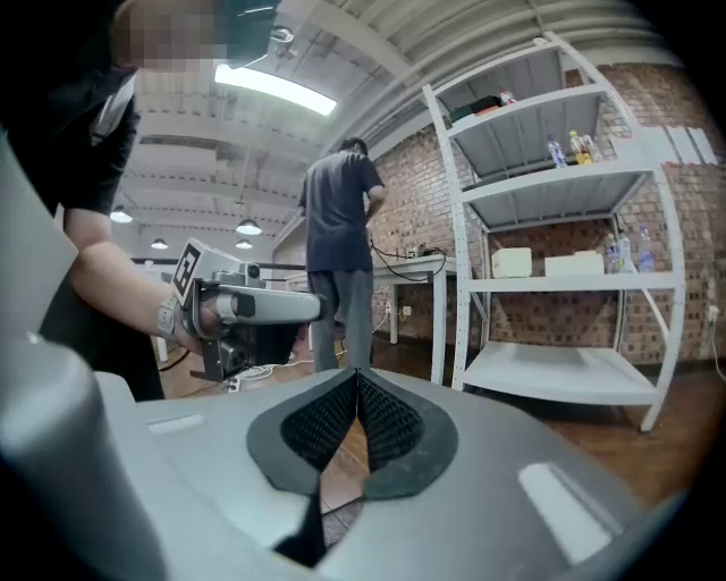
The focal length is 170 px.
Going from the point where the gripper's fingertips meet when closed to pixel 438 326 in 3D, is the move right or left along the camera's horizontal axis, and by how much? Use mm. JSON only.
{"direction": "right", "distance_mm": 406}

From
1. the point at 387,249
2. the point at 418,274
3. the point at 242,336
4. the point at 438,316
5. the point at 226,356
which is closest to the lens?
the point at 226,356

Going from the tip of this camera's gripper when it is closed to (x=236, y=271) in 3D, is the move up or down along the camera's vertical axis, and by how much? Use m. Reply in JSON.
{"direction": "up", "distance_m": 0.069}

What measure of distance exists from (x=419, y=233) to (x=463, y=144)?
0.882 metres

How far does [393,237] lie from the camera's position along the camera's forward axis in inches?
71.94

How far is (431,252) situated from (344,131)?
2.148 metres

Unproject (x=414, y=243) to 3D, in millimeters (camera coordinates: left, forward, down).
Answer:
(-514, 1618, -412)

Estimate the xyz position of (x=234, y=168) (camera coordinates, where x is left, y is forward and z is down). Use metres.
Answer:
(2.339, 2.303, -2.126)

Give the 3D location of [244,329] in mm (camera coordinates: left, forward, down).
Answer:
(131, 164, 50)

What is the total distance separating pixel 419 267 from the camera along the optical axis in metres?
0.946

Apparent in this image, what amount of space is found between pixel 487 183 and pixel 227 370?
103.9 centimetres

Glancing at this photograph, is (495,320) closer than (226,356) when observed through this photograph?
No

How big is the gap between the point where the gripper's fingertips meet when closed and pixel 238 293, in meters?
0.119

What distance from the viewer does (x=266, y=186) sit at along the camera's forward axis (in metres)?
3.053

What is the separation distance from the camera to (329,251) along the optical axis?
76.5 cm

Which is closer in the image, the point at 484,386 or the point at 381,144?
the point at 484,386

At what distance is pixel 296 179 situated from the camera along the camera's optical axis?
299.9cm

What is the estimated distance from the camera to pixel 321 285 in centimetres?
81.2

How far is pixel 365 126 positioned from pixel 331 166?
1741 millimetres

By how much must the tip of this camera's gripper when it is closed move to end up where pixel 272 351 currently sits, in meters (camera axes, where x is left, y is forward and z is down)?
(0.097, 0.070, 0.023)

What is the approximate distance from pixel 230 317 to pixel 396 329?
1719 millimetres

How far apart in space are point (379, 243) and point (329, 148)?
1.688 meters

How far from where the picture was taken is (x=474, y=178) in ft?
3.649

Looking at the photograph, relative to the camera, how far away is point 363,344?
2.509 feet

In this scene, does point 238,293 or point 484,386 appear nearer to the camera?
point 238,293

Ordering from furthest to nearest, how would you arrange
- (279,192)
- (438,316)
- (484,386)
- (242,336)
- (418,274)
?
(279,192), (418,274), (438,316), (484,386), (242,336)

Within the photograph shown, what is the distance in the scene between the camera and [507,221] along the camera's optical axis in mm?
928
